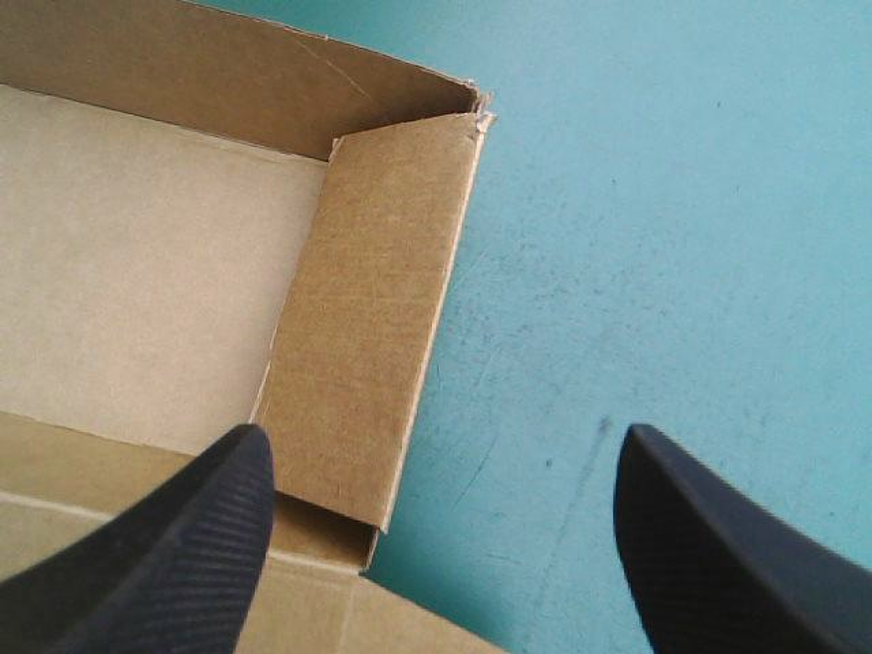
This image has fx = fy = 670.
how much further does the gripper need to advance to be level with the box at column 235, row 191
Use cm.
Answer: Still 28 centimeters.
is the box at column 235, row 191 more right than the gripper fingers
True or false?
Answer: false
